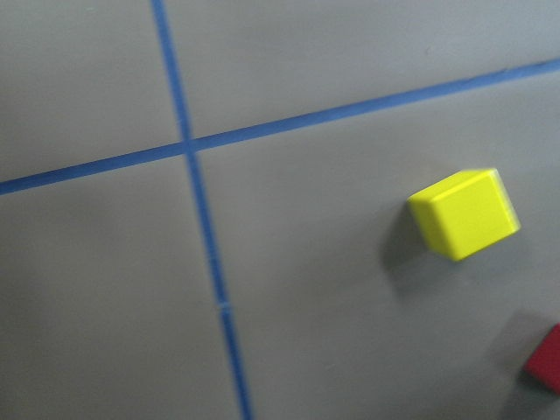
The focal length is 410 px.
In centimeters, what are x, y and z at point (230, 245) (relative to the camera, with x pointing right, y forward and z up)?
(-4.1, 33.4, -2.7)

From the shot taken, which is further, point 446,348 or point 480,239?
point 446,348

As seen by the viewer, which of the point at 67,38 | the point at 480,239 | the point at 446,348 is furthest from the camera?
the point at 446,348

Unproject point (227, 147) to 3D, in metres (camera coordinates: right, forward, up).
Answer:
(-0.043, 0.330, 0.053)

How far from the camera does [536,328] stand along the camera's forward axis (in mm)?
347

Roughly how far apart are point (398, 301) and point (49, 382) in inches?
11.69

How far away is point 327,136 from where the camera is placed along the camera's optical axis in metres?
0.333

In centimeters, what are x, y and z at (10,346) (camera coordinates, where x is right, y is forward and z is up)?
(-22.1, 33.2, -11.0)

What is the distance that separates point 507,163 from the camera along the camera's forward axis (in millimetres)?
338

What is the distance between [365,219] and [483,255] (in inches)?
4.13

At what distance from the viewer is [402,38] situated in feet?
1.083

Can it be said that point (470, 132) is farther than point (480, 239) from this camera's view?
Yes

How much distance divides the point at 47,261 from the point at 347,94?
278 millimetres

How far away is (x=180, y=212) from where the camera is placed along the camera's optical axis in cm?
33.1

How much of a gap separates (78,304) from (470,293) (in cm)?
32.5

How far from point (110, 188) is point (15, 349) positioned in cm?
15.4

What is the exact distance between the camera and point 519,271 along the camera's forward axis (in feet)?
1.127

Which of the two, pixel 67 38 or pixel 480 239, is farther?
pixel 67 38

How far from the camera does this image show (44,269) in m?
0.330

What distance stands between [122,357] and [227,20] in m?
0.287

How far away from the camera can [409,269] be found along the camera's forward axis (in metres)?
0.340

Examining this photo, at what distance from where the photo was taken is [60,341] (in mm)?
333

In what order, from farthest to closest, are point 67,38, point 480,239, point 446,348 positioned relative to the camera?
point 446,348
point 67,38
point 480,239
